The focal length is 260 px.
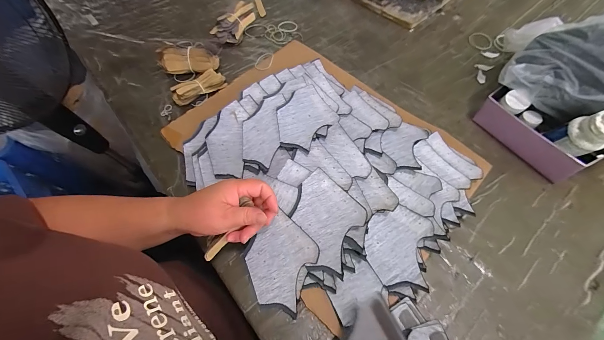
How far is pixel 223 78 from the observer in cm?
54.9

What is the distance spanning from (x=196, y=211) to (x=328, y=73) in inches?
15.08

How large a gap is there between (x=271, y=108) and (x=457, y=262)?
37.5cm

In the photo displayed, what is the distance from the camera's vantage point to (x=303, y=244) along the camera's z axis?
356 millimetres

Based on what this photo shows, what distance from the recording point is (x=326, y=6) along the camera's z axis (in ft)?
2.269

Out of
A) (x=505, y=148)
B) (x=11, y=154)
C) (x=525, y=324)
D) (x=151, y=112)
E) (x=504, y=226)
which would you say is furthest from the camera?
(x=11, y=154)

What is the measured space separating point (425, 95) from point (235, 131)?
1.258ft

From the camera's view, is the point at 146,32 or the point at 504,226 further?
the point at 146,32

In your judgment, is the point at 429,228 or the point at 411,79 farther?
the point at 411,79

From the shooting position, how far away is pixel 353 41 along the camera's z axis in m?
0.613

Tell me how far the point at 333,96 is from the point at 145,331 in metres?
0.423

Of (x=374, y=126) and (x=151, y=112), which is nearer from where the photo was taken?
(x=374, y=126)

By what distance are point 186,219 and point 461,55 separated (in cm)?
64.1

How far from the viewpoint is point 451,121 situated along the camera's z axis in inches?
19.27

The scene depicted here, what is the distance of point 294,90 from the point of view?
478 mm

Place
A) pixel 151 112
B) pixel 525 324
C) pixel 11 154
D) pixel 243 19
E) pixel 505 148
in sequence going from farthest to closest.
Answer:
pixel 11 154 → pixel 243 19 → pixel 151 112 → pixel 505 148 → pixel 525 324

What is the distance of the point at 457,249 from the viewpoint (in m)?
0.374

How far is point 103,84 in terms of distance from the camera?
55.1cm

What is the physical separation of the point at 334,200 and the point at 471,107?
13.86 inches

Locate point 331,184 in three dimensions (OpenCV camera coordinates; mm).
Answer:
(43, 22, 378)

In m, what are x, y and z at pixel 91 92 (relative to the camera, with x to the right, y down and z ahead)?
(-0.571, -0.210, 0.699)

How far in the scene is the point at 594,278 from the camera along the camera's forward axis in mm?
340

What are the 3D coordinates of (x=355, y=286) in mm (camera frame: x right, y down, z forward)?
(71, 156, 347)
